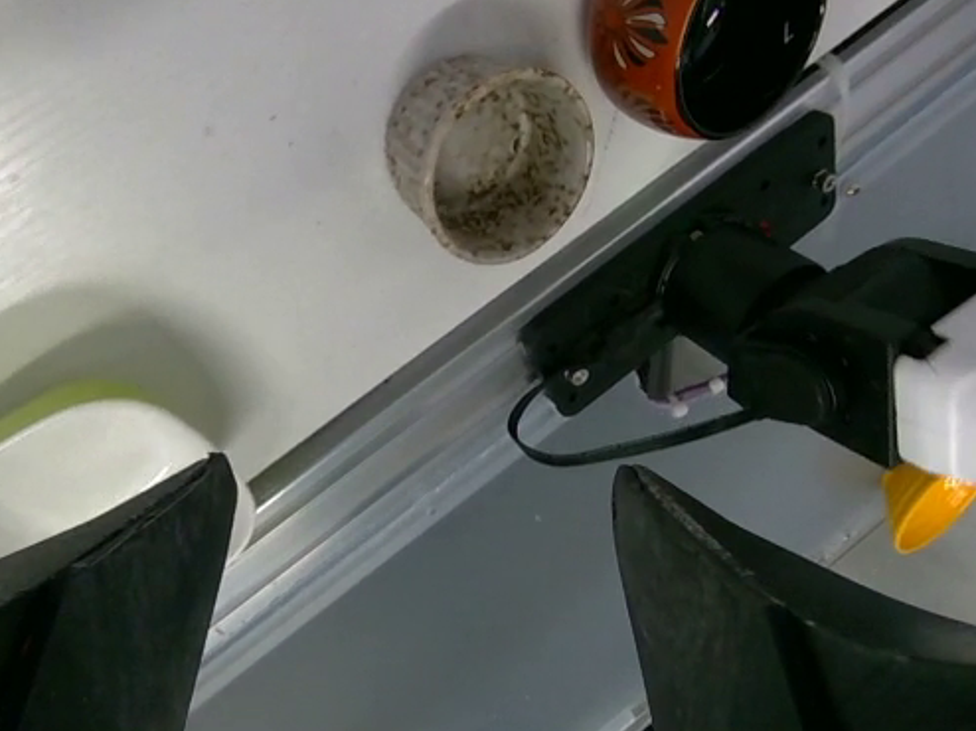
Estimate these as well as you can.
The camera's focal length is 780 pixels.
Operator: Want the small bowl near [87, 447] farther from the image centre? Push it from which side, left or right?
Robot: right
Operator: If the image is split into two equal columns numbered 0 and 1 from the right, which holds the small bowl near [87, 447], column 1 or column 0?
Robot: column 1
